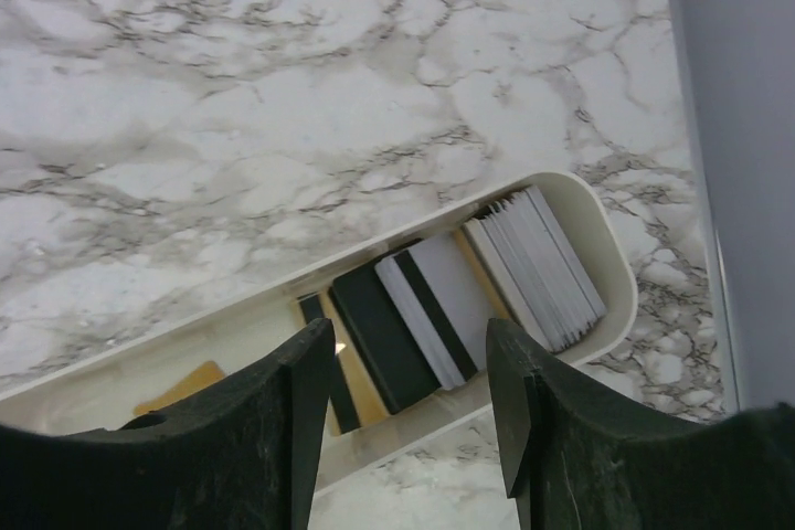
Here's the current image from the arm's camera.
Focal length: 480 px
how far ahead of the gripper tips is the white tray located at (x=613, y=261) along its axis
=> Projected onto the approach axis, the distance from the fingertips to the white tray located at (x=613, y=261) comes to 3.4 inches.
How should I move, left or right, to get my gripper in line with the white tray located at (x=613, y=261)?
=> In this image, the white tray located at (x=613, y=261) sits on the gripper's right.
